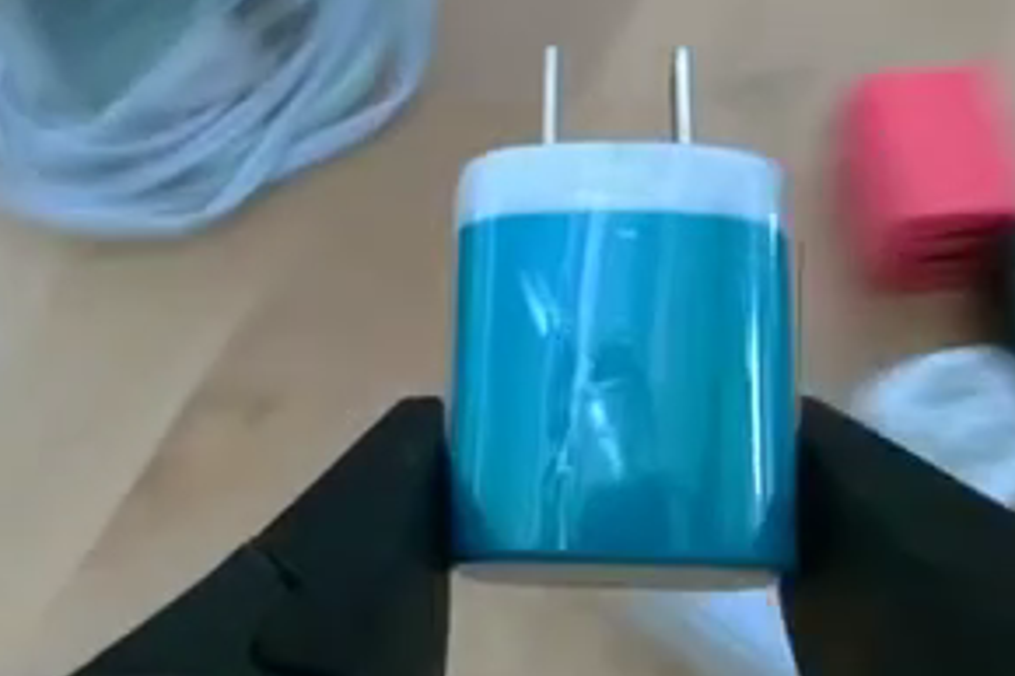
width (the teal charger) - 3 centimetres
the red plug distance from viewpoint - 24 centimetres
